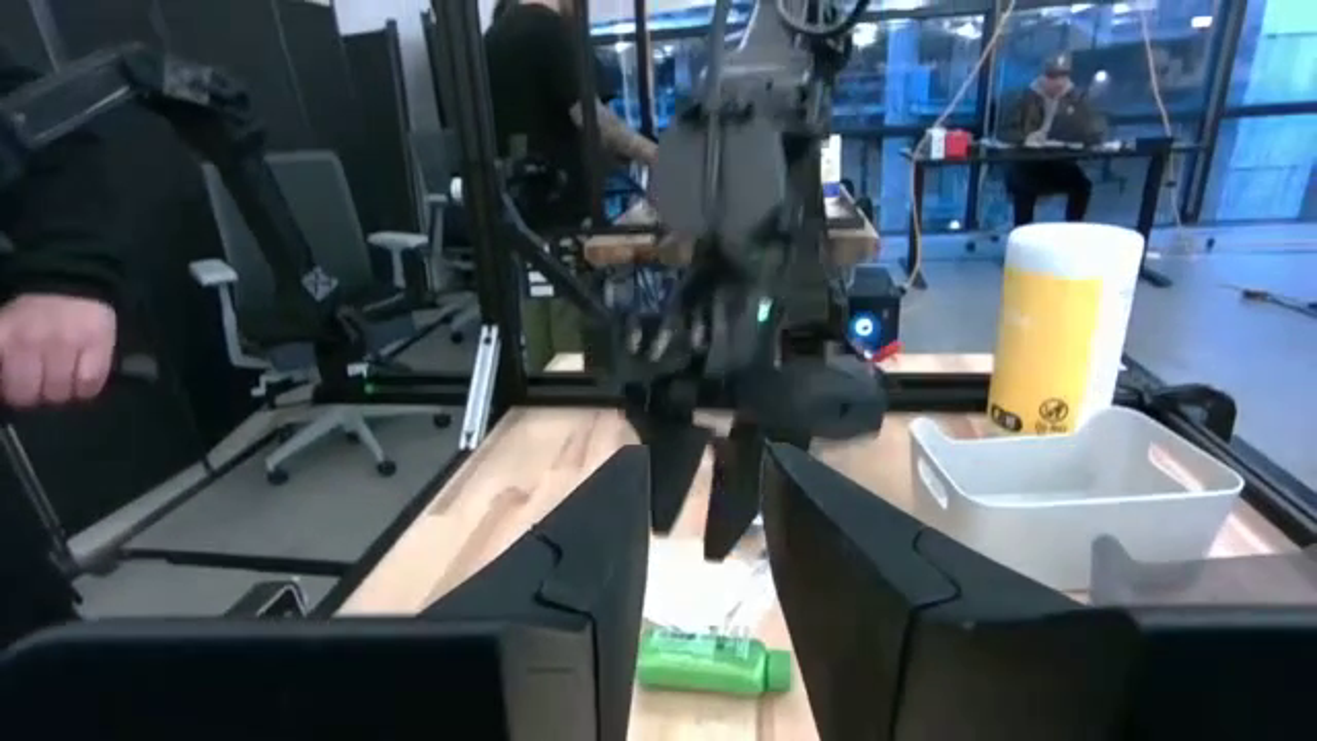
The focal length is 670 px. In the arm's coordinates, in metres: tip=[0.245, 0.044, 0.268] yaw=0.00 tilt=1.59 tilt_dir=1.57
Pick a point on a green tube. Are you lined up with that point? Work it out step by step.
Green tube: at (696, 661)
Going straight down, the gripper lands: below the picture
Error right in the picture ≈ -0.009 m
Error up in the picture ≈ 0.230 m
Picture right, in the arm's axes = (cos(yaw), sin(yaw)) = (cos(0.00), sin(0.00)) = (1.000, 0.000)
Picture up, in the arm's axes = (-sin(yaw), cos(yaw)) = (0.000, 1.000)
Move = error right × picture right + error up × picture up = -0.009 × (1.000, 0.000) + 0.230 × (0.000, 1.000) = (-0.009, 0.230) m
Target = tip + move = (0.245, 0.044) + (-0.009, 0.230) = (0.236, 0.274) m
Distance to move = √((-0.009)² + 0.230²) = 0.230 m
Lined up (within 0.02 m)? 0.230 ≥ 0.02, so no
